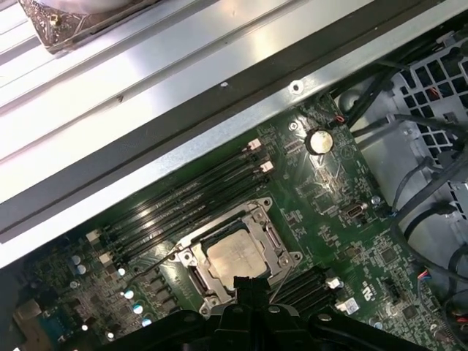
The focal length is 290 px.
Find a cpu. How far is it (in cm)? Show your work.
Pixel: (234, 257)
Edge pixels: (210, 273), (256, 248)
Apparent size = sqrt((256 - 210)**2 + (273 - 248)**2) = 52 px
Physical size ~ 4.5 cm
Distance = focal length * physical size / apparent size = 290 * 4.5 / 52 = 25.1 cm
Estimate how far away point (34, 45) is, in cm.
26.0
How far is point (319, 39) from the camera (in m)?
0.102
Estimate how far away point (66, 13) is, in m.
0.255
